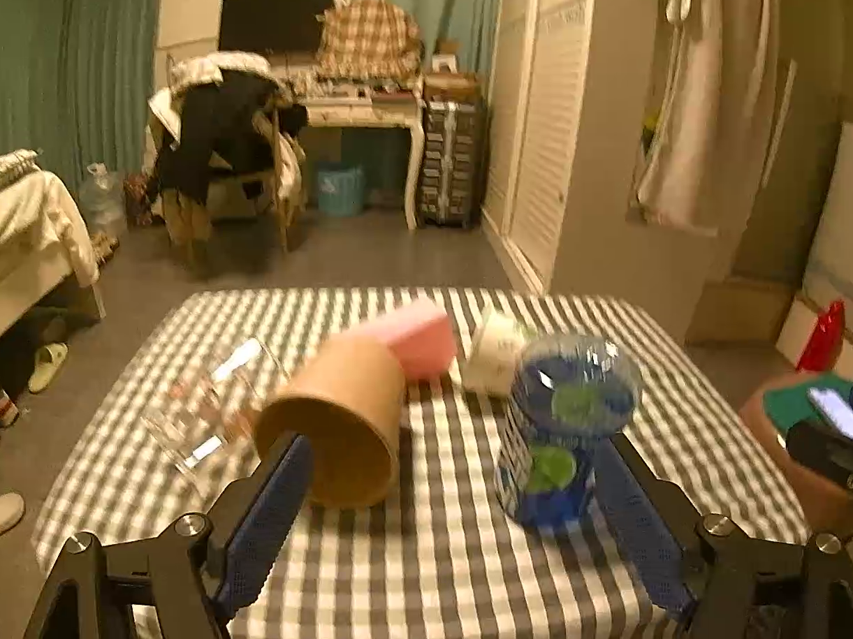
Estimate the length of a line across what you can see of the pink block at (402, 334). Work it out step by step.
Physical size ~ 6.1 cm
Opposite edges: (392, 310), (422, 380)
Apparent size = sqrt((422 - 392)**2 + (380 - 310)**2) = 76 px
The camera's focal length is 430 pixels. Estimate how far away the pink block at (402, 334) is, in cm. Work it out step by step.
Distance from the camera = focal length * physical size / apparent size = 430 * 6.1 / 76 = 34.5 cm
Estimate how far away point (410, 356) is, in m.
0.330
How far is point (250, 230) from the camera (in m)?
2.125
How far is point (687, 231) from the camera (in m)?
1.233
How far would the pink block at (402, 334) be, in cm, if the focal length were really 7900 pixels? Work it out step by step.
Distance from the camera = focal length * physical size / apparent size = 7900 * 6.1 / 76 = 634.1 cm
